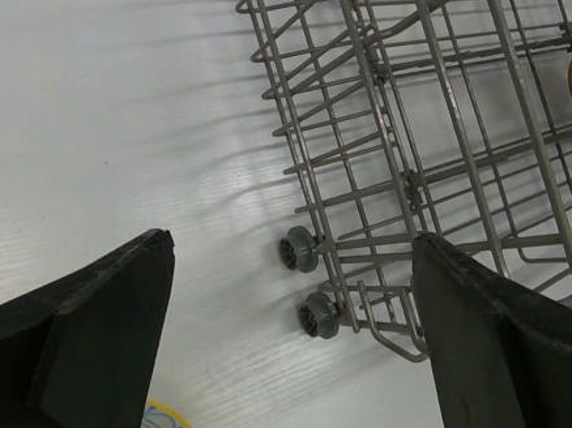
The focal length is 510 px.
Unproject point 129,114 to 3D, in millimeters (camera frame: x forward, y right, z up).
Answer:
(362, -110, 71)

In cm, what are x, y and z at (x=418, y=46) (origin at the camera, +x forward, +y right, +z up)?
(48.7, 13.0, 16.5)

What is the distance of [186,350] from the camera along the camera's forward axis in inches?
14.15

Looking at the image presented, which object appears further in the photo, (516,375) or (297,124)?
(297,124)

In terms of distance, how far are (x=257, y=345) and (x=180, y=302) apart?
0.07 metres

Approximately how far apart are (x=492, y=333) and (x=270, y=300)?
0.32 meters

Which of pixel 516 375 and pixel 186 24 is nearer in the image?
pixel 516 375

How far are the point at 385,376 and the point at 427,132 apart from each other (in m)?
0.23

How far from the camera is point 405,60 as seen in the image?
476mm

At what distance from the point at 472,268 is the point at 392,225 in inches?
13.09

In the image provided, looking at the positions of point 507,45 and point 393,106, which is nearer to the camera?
point 507,45

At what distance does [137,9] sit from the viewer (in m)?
0.37

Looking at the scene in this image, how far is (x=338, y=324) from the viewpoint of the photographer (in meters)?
0.38

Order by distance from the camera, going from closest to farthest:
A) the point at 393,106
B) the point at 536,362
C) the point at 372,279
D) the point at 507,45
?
the point at 536,362 → the point at 507,45 → the point at 372,279 → the point at 393,106

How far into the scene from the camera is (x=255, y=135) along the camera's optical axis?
1.326 ft

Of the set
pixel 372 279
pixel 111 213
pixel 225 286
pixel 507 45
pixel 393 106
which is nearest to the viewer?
pixel 507 45

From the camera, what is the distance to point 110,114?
1.170 ft

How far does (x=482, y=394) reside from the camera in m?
0.09

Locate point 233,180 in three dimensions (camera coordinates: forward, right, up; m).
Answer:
(0.391, -0.040, 0.026)

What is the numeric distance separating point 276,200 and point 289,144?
4.6 centimetres

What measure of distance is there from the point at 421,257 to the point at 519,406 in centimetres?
6.5

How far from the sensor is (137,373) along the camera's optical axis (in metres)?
0.12

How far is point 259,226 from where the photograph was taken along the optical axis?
395 millimetres
